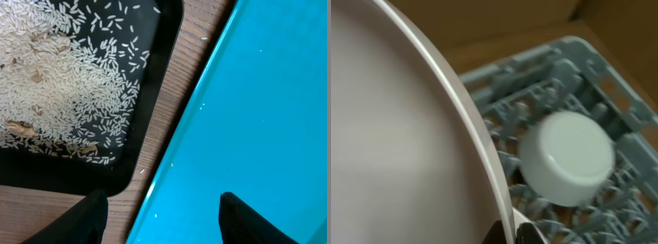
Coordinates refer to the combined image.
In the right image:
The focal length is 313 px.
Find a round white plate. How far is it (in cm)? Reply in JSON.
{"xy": [333, 145], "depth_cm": 12.2}
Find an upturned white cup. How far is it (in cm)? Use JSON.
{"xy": [565, 157], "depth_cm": 34.4}
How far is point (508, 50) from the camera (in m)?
0.545
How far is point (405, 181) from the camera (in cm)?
11.7
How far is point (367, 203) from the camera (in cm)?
12.5
